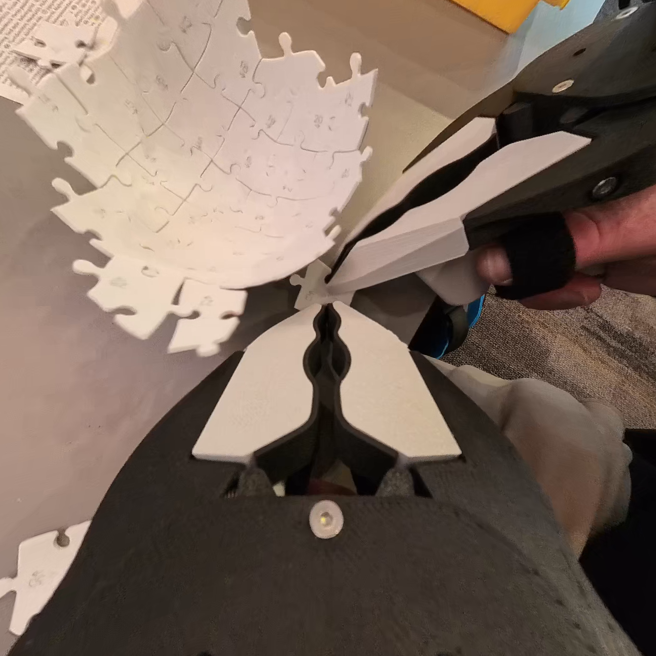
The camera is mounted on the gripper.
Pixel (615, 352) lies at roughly 1064 millimetres from the camera.
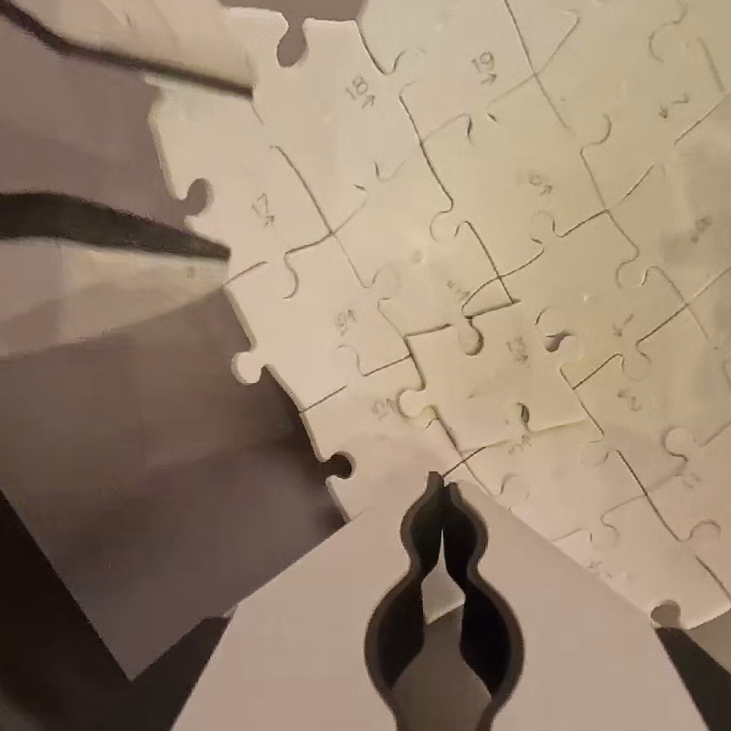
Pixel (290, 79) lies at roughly 146 millimetres from the camera.
